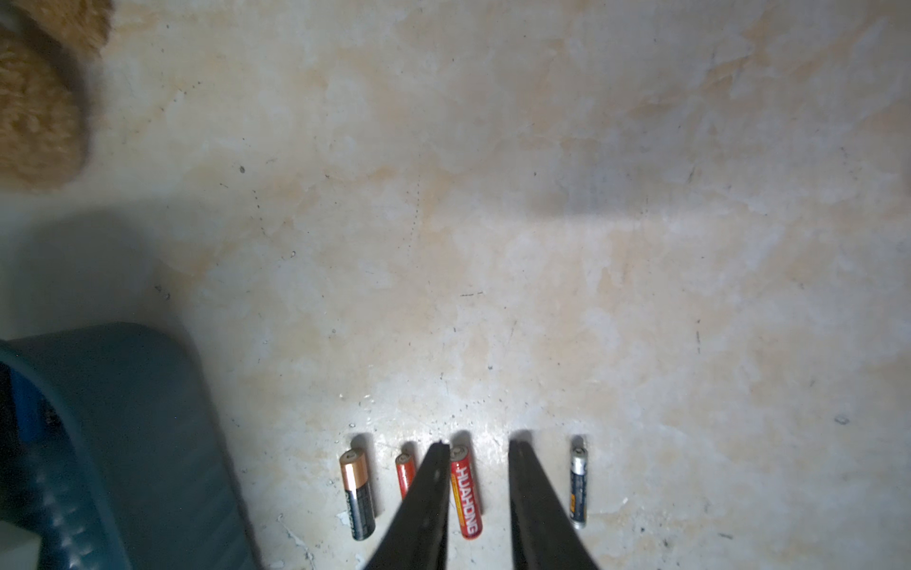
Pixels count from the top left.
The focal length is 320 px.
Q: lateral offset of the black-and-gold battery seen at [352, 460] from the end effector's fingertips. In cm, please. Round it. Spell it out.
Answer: Seven centimetres to the left.
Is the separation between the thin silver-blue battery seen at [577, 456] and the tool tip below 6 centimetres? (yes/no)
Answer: No.
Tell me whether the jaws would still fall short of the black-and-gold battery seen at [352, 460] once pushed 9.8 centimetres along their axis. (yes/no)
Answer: No.
